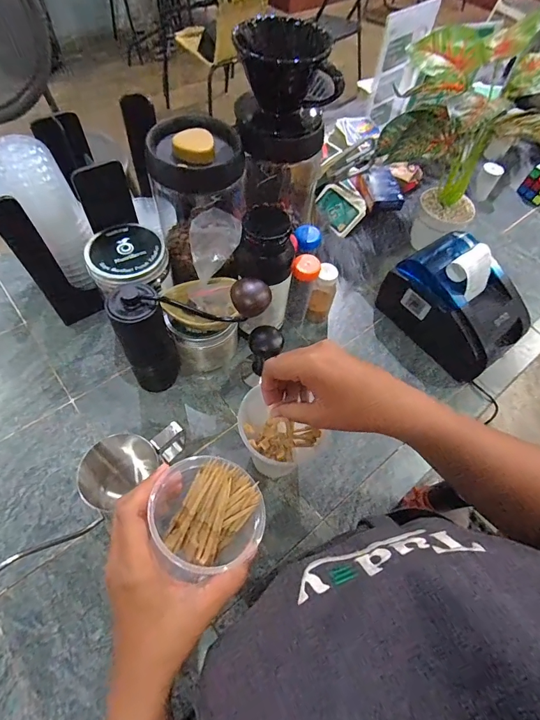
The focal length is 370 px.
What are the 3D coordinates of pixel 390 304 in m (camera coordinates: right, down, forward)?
(0.175, -0.081, 0.538)

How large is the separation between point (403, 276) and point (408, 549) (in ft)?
1.21

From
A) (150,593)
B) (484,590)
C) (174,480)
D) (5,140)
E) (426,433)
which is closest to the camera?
(484,590)

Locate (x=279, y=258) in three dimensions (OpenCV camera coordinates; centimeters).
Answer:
(1.0, -11.3, 41.5)

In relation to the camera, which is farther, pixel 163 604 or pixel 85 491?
pixel 85 491

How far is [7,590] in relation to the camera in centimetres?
35.8

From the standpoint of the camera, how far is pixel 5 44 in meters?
0.97

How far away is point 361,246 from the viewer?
61.4 centimetres

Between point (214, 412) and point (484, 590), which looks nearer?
point (484, 590)

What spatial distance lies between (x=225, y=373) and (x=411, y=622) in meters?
0.36

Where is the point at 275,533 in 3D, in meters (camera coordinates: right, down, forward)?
(0.006, 0.188, 0.405)

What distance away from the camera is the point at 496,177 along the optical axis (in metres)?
0.68

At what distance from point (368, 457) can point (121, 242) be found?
38.8 centimetres

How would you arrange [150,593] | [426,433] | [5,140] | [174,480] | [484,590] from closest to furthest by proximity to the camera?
[484,590] < [150,593] < [426,433] < [174,480] < [5,140]

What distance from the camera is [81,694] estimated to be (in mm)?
329

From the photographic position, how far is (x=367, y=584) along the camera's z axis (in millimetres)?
216

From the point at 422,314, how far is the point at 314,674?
42.9 cm

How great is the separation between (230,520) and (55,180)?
1.365 feet

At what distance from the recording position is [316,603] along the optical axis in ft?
0.72

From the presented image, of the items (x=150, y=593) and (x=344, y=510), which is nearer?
(x=150, y=593)

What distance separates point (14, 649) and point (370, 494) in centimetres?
37.7

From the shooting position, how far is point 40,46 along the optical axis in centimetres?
100.5

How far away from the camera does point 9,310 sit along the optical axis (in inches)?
20.74
